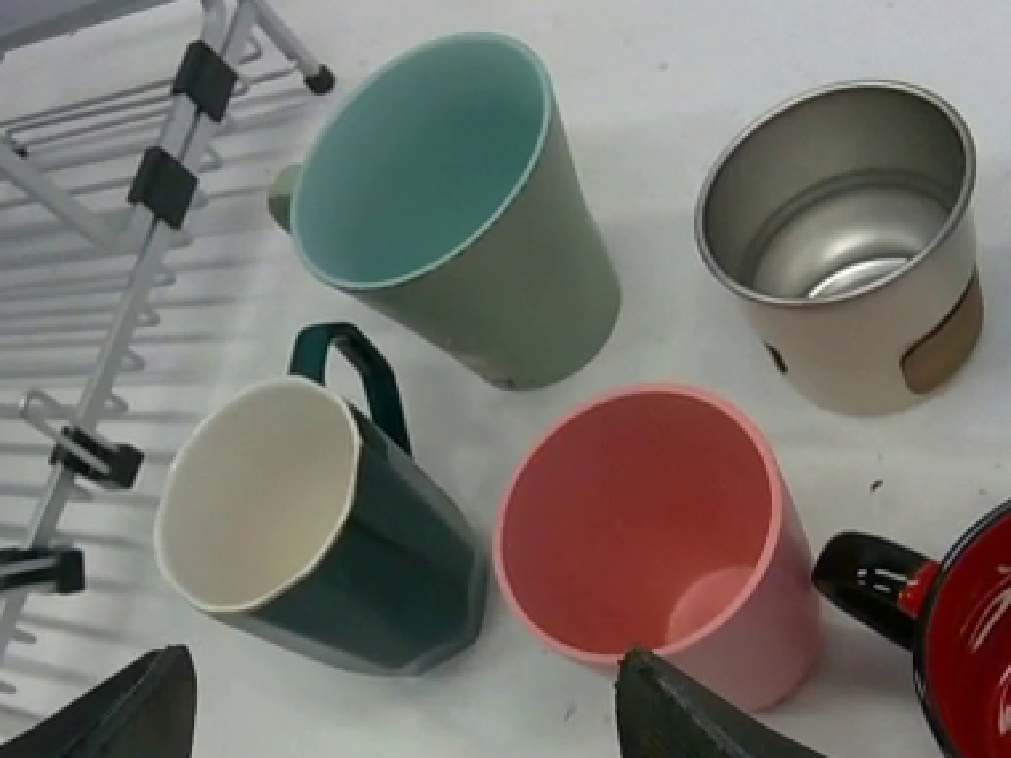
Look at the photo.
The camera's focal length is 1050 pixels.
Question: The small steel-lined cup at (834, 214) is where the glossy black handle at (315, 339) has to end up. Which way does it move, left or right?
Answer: right

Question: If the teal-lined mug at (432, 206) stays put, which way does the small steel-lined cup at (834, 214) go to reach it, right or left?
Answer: left

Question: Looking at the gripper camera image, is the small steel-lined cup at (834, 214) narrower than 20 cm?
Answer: yes

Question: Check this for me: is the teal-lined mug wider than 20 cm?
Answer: no

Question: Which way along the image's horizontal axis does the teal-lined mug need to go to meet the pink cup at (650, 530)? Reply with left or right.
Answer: right

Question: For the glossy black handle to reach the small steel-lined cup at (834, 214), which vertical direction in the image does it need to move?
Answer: up

